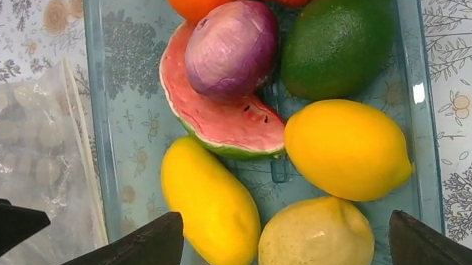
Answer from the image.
The purple onion is the destination. Which way should the yellow lemon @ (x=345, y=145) be pushed: left or right? left
In the robot's view, is the purple onion wider than 3 cm? yes
Does the yellow lemon exceed the width that fits between gripper fingers opened to 4.1 cm? yes
